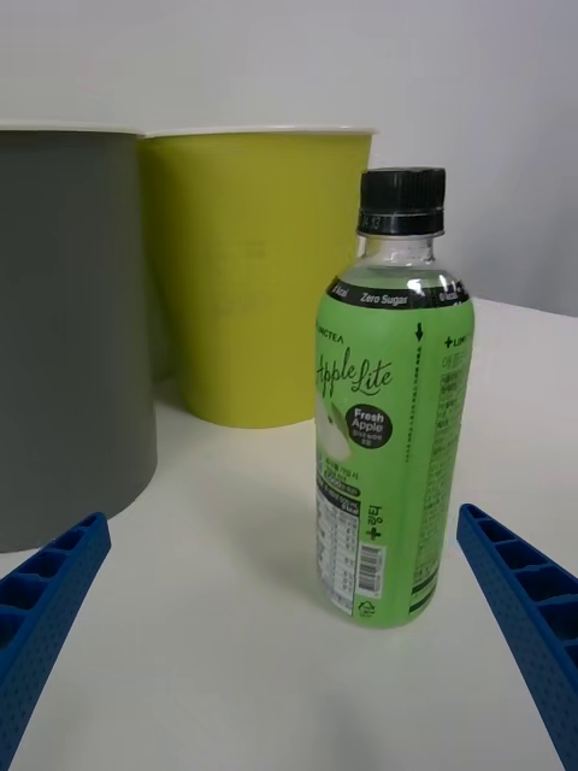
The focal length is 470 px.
The width across the bottle works out to 0.061 m.
The photo places the bottle at a depth of 0.186 m.
